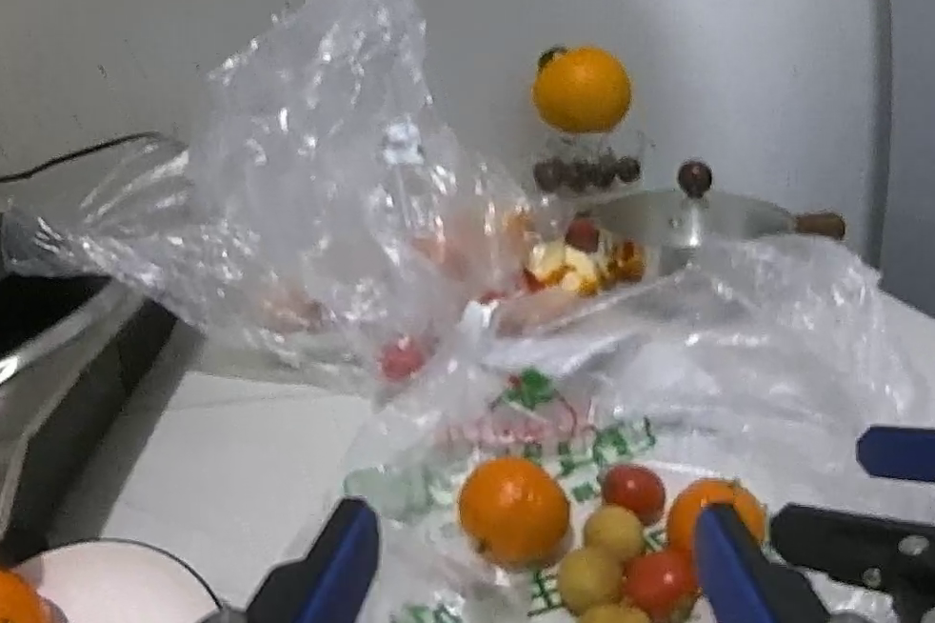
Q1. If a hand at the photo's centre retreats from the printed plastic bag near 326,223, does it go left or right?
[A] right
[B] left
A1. A

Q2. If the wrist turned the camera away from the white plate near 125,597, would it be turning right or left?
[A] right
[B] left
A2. A

